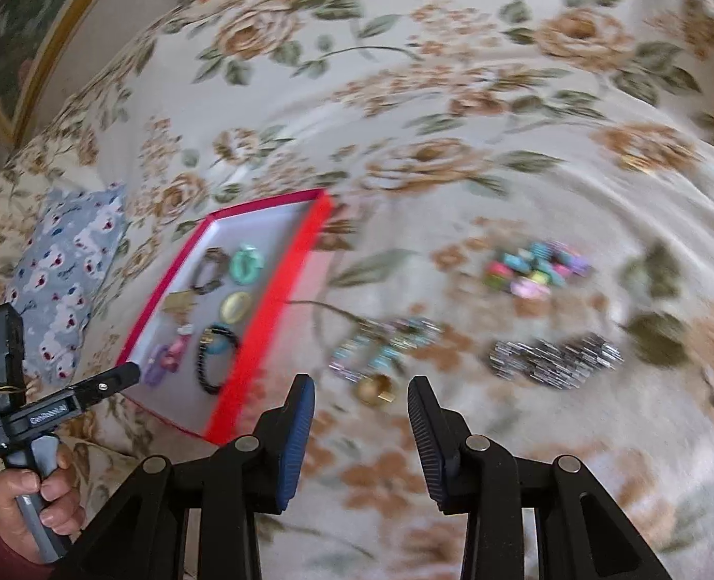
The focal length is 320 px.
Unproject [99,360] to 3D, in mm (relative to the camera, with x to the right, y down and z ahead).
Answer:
(-472, 124, 430)

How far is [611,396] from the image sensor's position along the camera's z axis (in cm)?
12.4

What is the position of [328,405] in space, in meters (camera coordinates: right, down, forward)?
(-0.018, 0.075, 0.198)

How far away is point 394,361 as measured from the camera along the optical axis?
20.4 centimetres

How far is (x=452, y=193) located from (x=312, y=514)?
11.05 inches

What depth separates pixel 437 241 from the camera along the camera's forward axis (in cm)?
25.4

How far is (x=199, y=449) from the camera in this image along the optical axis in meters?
0.22

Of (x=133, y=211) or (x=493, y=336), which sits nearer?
(x=493, y=336)

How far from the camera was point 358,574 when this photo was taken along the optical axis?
11.5 cm

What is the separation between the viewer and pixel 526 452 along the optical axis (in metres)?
0.13

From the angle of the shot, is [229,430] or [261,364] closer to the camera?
[229,430]

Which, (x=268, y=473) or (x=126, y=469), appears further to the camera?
(x=126, y=469)

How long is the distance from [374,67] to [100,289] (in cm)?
80.3

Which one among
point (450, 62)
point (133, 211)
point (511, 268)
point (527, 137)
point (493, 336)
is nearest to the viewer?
point (493, 336)

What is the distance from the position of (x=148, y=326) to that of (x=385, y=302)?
0.31 meters

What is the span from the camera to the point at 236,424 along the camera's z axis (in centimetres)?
22.0

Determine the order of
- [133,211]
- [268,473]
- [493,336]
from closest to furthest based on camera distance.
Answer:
[268,473], [493,336], [133,211]

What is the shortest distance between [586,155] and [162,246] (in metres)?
0.70

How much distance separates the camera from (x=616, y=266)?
0.17 metres

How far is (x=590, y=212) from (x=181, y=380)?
403mm

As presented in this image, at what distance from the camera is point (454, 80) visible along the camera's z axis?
16.27 inches

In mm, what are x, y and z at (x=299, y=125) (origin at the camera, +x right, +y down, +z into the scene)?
(-106, -304, 526)

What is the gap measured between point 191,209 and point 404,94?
0.46 metres
